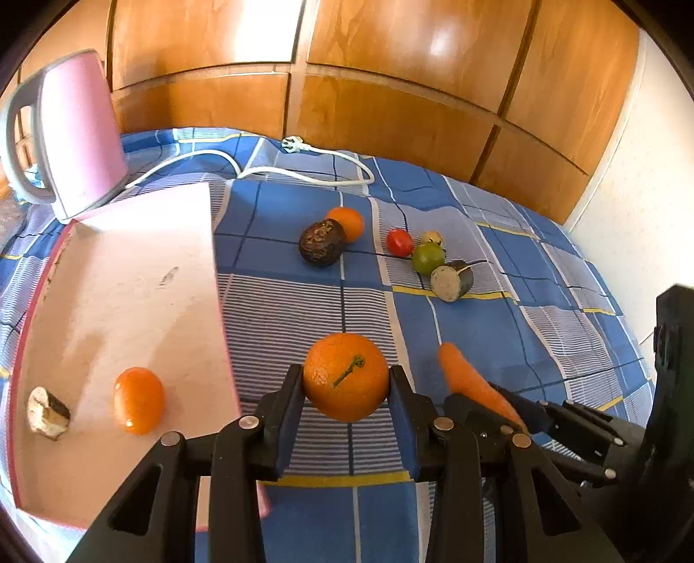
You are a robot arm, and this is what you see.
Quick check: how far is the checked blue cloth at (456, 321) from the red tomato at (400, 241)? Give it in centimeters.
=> approx 9.3 centimeters
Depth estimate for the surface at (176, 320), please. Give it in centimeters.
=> I'd say 16.3 centimeters.
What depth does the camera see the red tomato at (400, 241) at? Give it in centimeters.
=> That's 25.3 centimeters.
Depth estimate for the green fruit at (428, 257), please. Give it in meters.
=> It's about 0.238 meters away.
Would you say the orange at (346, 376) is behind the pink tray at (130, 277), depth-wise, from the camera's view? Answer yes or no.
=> No.
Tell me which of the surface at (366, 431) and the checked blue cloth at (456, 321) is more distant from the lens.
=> Probably the checked blue cloth at (456, 321).
